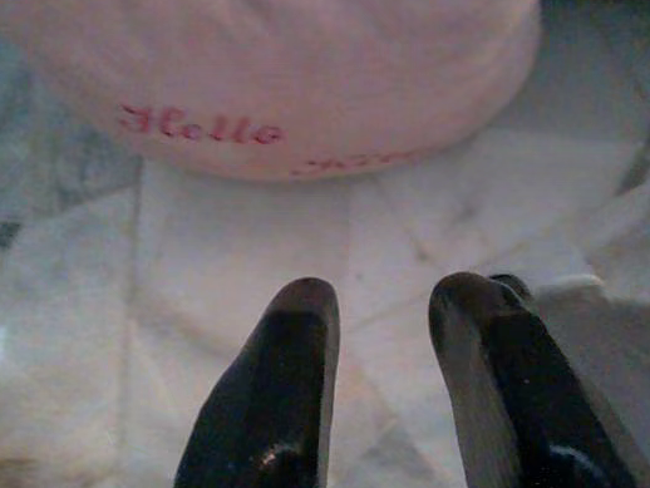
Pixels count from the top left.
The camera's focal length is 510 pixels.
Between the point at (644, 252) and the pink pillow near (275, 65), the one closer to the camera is the pink pillow near (275, 65).
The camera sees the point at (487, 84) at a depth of 401 mm.
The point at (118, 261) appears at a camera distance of 646 mm.
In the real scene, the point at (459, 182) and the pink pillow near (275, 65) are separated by 316 mm, point to point.
